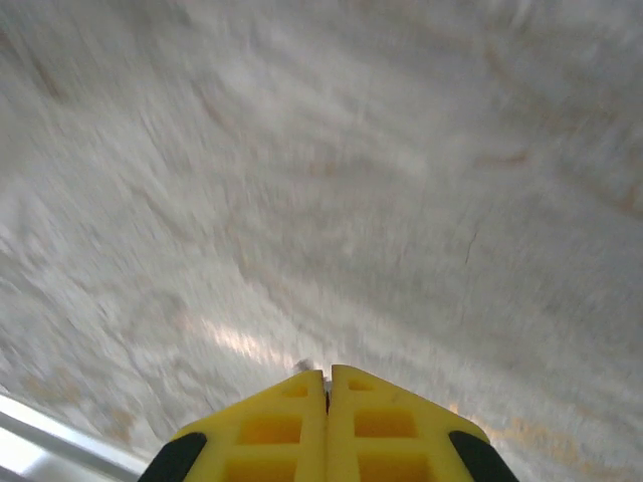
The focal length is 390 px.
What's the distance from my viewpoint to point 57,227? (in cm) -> Approximately 21 centimeters.
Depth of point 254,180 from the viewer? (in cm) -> Depth: 19 centimeters.
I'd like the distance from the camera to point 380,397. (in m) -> 0.08 meters from the camera.
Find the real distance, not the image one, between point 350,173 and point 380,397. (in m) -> It's about 0.12 meters.
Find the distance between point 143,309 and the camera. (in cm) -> I'd say 20 centimeters.
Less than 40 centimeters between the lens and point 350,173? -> Yes.
